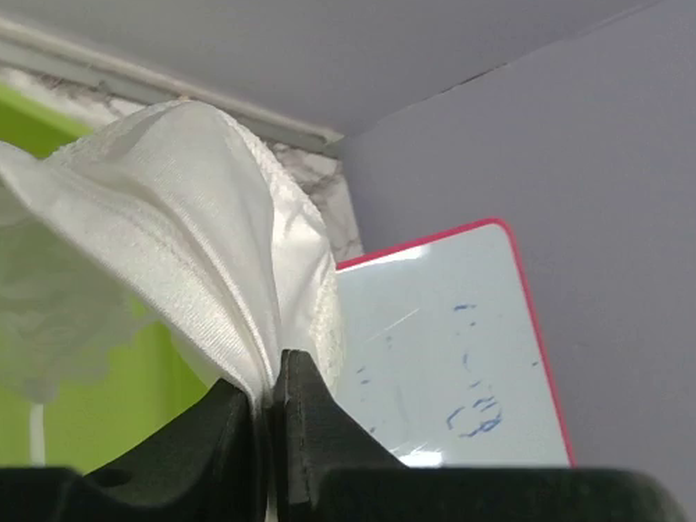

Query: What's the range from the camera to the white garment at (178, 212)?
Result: The distance from the camera to the white garment at (178, 212) is 12.3 cm.
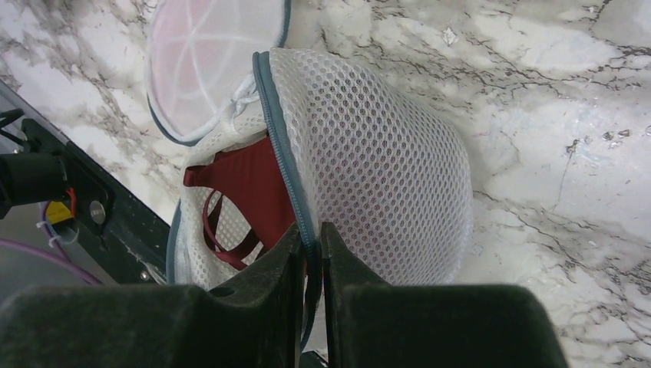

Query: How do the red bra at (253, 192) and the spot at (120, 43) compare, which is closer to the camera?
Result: Measured from the camera, the closer of the red bra at (253, 192) and the spot at (120, 43) is the red bra at (253, 192).
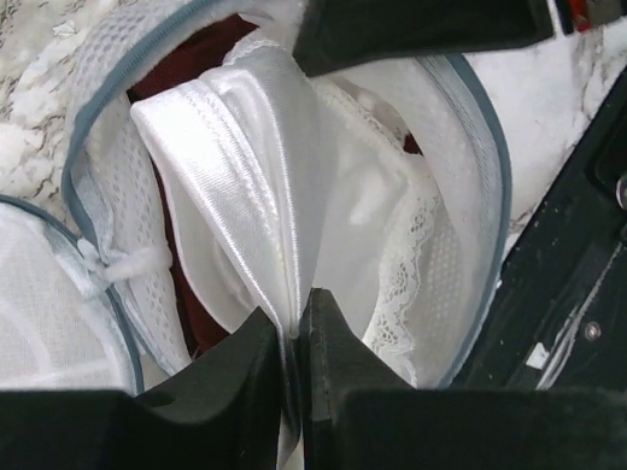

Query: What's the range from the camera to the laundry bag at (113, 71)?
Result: From where the picture was taken, the laundry bag at (113, 71) is about 15.4 cm away.
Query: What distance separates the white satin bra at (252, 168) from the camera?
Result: The scene depth at the white satin bra at (252, 168) is 12.9 cm.
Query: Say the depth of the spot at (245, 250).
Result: The range from the camera to the spot at (245, 250) is 12.3 cm.
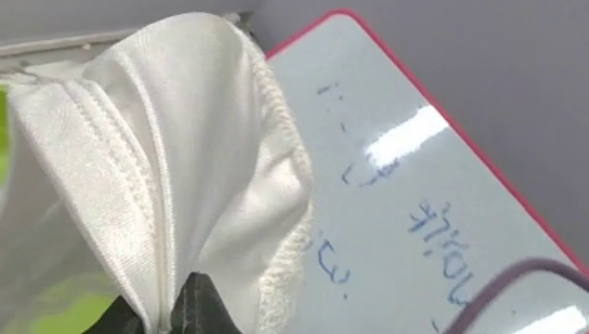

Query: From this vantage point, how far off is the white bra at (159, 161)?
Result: From the lens, the white bra at (159, 161) is about 12.6 cm away.
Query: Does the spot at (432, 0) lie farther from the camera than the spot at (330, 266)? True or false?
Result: true
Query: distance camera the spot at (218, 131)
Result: The depth of the spot at (218, 131) is 15.4 cm.
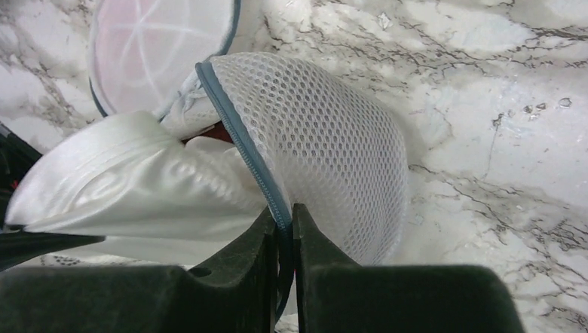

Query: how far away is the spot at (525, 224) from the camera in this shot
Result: In this image, the depth of the spot at (525, 224) is roughly 20.8 cm.
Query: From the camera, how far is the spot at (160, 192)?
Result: The spot at (160, 192) is at a depth of 14.5 cm.
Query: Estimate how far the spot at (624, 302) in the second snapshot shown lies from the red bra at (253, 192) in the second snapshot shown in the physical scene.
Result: The actual distance between the red bra at (253, 192) in the second snapshot shown and the spot at (624, 302) in the second snapshot shown is close to 23.7 cm.
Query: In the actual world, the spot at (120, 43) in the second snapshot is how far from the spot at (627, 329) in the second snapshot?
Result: As the crow flies, the spot at (120, 43) in the second snapshot to the spot at (627, 329) in the second snapshot is 48.7 cm.
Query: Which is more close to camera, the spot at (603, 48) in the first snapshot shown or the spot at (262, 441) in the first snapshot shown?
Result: From the camera's viewpoint, the closer of the spot at (603, 48) in the first snapshot shown and the spot at (262, 441) in the first snapshot shown is the spot at (262, 441) in the first snapshot shown.
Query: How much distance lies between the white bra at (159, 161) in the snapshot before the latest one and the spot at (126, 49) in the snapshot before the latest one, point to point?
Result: The distance of the white bra at (159, 161) in the snapshot before the latest one from the spot at (126, 49) in the snapshot before the latest one is about 2.7 cm.
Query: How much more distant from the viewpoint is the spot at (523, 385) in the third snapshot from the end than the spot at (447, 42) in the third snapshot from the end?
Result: The depth offset of the spot at (523, 385) in the third snapshot from the end relative to the spot at (447, 42) in the third snapshot from the end is 18.0 cm.
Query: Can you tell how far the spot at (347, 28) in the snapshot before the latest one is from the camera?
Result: As far as I can tell, the spot at (347, 28) in the snapshot before the latest one is 71.3 cm from the camera.
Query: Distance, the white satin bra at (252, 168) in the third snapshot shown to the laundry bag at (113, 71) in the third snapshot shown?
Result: Measured in 3D, the distance from the white satin bra at (252, 168) in the third snapshot shown to the laundry bag at (113, 71) in the third snapshot shown is 6.0 cm.
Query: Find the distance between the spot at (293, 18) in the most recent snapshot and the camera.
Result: Along the camera's viewing axis, the spot at (293, 18) in the most recent snapshot is 24.6 cm out.
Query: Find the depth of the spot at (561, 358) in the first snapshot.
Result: Looking through the camera, the spot at (561, 358) in the first snapshot is about 67.8 cm away.
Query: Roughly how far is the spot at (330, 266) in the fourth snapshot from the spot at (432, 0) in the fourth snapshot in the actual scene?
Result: The Euclidean distance from the spot at (330, 266) in the fourth snapshot to the spot at (432, 0) in the fourth snapshot measures 35.4 cm.
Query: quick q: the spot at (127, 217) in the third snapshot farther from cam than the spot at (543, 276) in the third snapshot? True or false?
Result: false
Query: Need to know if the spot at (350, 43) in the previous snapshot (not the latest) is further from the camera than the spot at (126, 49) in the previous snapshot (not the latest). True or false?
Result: true
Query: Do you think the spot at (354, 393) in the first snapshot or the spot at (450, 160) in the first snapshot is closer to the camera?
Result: Of the spot at (354, 393) in the first snapshot and the spot at (450, 160) in the first snapshot, the shallower in depth is the spot at (354, 393) in the first snapshot.
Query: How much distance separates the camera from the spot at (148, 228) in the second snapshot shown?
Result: The spot at (148, 228) in the second snapshot shown has a depth from the camera of 37.7 cm.
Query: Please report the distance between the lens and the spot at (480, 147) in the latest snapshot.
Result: Along the camera's viewing axis, the spot at (480, 147) in the latest snapshot is 21.1 cm out.
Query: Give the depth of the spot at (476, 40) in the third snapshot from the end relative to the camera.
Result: The scene depth at the spot at (476, 40) in the third snapshot from the end is 14.3 cm.
